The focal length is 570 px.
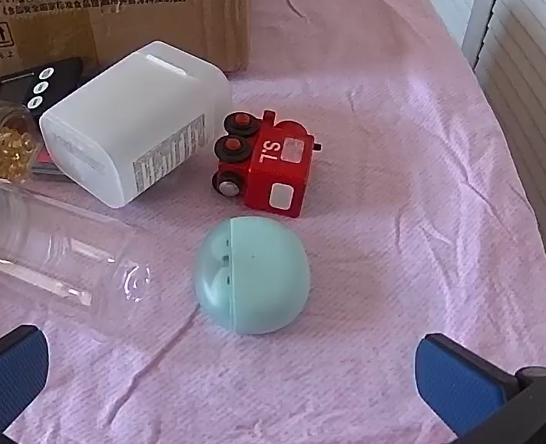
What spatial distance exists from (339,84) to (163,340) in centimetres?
21.1

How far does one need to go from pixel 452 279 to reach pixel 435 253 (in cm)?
1.8

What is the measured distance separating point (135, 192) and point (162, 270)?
0.040 metres

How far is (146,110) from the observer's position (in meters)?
0.269

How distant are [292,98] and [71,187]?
5.83 inches

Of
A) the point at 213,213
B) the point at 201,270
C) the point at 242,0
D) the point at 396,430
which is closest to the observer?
the point at 396,430

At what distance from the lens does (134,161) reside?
0.855ft

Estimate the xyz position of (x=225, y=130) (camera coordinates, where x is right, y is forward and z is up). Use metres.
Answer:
(-0.025, 0.300, 0.048)

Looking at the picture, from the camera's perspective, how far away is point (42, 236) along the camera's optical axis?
22.5cm

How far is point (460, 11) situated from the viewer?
866mm

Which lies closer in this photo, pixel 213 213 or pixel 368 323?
pixel 368 323

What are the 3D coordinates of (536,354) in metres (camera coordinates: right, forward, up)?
(0.124, 0.244, -0.062)

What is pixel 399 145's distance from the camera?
33.4cm

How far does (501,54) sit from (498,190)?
46.3 centimetres

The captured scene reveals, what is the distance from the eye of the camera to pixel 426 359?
0.425 ft

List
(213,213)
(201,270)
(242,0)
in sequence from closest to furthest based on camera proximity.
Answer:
(201,270), (213,213), (242,0)

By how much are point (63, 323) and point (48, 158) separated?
0.337 ft

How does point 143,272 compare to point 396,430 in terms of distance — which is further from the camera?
point 143,272

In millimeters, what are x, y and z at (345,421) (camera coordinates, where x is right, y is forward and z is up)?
(31, 224, -82)

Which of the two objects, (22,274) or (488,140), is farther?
(488,140)

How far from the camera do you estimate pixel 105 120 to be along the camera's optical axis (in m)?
0.263

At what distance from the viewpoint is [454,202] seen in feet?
0.994

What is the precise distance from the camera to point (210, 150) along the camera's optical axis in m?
0.324
